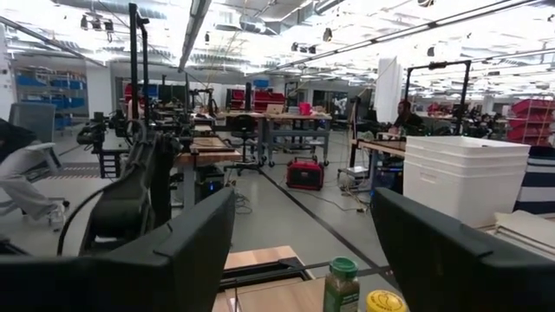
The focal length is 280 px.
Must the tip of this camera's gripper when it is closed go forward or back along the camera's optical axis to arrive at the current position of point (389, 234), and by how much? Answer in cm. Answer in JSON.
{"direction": "back", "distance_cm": 1.7}

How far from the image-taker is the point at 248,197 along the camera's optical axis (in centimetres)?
384.5

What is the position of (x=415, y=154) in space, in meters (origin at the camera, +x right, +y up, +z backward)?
(0.599, -0.004, -1.204)

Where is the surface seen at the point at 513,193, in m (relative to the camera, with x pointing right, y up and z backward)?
(0.957, -0.161, -1.124)

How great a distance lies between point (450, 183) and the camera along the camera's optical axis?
41.72 inches

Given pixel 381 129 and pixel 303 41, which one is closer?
pixel 381 129

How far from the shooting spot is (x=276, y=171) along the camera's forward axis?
5.208 meters

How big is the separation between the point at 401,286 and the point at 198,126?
3532mm

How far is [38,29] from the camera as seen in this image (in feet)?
16.199

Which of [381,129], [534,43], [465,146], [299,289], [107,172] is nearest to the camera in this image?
[299,289]

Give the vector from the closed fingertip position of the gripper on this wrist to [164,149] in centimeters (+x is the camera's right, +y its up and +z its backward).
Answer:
(-24.6, 2.8, -48.2)

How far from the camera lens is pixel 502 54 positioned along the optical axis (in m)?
4.958

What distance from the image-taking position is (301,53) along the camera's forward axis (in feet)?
18.635

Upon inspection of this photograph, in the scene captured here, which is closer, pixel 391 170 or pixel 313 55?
pixel 391 170

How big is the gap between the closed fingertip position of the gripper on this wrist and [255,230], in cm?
290.3

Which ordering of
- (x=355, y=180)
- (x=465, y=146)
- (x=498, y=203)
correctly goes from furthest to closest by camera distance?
(x=355, y=180) > (x=498, y=203) > (x=465, y=146)

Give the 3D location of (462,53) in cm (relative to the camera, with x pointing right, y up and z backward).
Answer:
(338.1, 182.4, -506.1)

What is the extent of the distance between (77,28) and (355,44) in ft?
16.837

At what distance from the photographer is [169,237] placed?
0.067 m

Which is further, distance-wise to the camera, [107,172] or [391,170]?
[391,170]

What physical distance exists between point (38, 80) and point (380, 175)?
6.107 metres

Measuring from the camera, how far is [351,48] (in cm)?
552.2

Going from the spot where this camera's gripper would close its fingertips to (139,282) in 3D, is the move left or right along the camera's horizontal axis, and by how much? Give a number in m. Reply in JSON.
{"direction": "left", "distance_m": 0.033}

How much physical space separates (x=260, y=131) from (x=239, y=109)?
1.936 ft

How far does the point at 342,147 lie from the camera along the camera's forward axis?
19.057ft

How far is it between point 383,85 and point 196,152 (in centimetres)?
373.8

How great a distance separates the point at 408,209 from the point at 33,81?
685.6 cm
